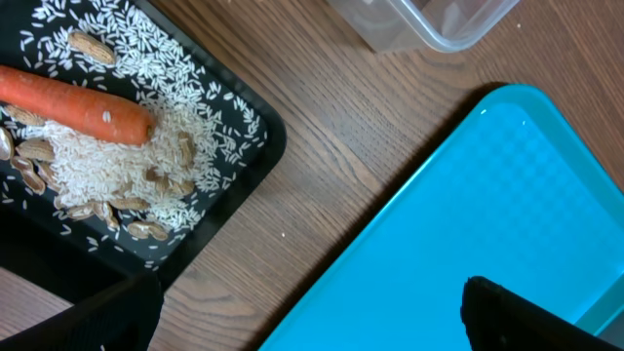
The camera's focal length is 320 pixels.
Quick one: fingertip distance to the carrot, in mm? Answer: 191
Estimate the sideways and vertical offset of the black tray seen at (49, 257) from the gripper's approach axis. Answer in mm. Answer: 187 left and 77 down
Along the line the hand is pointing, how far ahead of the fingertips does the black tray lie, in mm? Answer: 103
